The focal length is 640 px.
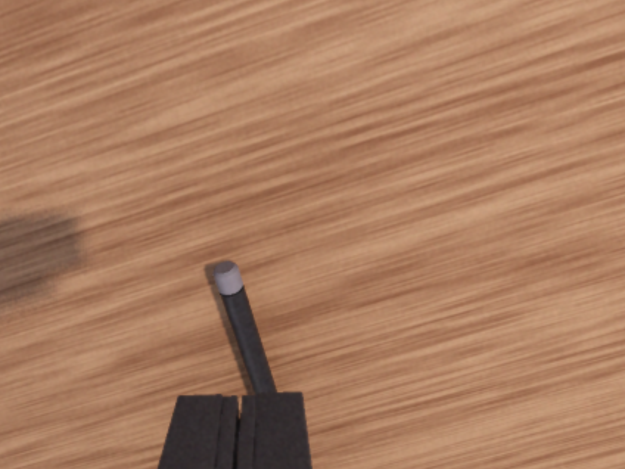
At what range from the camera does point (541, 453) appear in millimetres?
269

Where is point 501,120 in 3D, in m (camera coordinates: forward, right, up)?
(0.189, 0.055, 0.034)

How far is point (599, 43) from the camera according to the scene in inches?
7.00

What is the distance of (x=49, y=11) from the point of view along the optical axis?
0.16 metres

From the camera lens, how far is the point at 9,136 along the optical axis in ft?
0.60

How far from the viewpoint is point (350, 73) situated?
0.18 m

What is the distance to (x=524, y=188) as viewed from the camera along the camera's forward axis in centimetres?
20.1

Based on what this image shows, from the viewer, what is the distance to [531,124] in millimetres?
190

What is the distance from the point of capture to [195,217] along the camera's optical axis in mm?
200

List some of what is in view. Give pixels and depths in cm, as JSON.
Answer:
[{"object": "pen", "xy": [243, 326], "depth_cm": 21.4}]

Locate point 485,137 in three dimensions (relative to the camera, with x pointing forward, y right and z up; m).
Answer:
(0.191, 0.051, 0.029)
